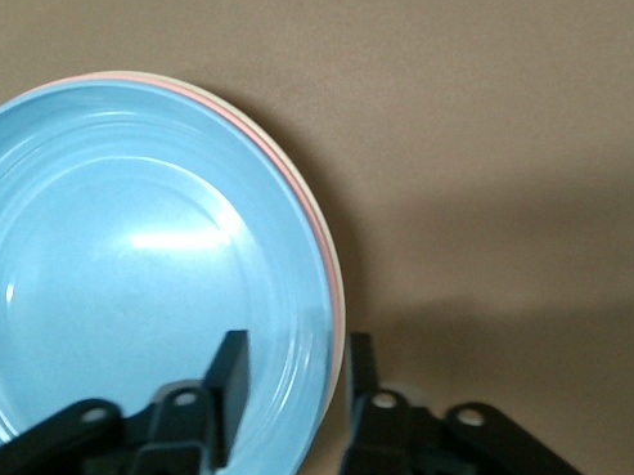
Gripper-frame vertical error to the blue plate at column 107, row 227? 3.0cm up
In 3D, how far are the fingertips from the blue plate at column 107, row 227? 12.1cm
